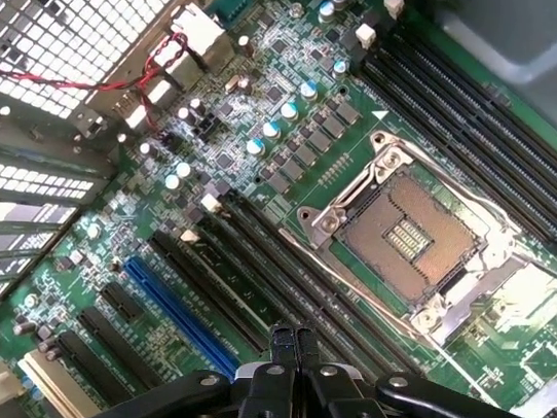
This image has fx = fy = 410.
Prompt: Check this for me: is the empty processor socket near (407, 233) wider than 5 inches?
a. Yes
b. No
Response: b. No

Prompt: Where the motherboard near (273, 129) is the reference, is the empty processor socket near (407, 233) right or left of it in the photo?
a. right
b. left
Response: a. right

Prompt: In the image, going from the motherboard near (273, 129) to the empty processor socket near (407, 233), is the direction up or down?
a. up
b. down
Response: b. down

